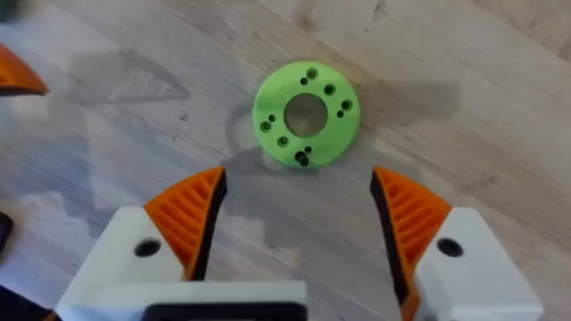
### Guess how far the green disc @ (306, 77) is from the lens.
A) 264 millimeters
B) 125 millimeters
A

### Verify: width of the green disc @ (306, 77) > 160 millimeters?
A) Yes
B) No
B

